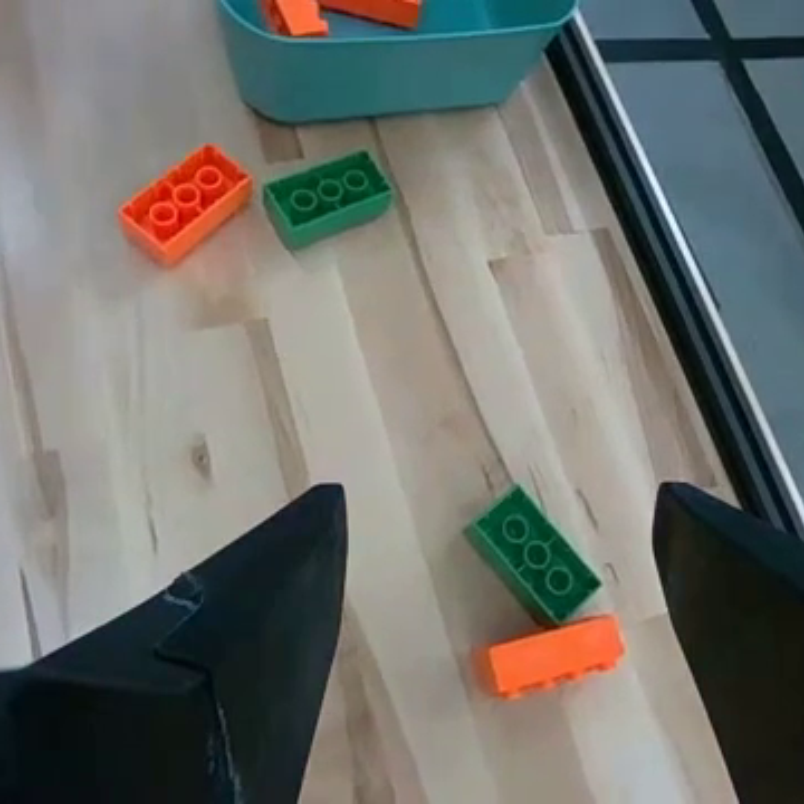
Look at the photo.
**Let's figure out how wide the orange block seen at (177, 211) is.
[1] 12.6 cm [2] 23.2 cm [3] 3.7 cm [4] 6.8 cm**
3

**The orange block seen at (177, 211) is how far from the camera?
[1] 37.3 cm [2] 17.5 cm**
1

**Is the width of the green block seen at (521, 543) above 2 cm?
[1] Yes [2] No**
1

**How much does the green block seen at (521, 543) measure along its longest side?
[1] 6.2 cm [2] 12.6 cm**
1

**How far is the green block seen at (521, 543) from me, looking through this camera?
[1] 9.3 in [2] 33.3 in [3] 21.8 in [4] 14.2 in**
4

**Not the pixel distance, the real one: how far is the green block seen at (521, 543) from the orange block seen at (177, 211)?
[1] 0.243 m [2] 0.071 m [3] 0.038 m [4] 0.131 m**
1

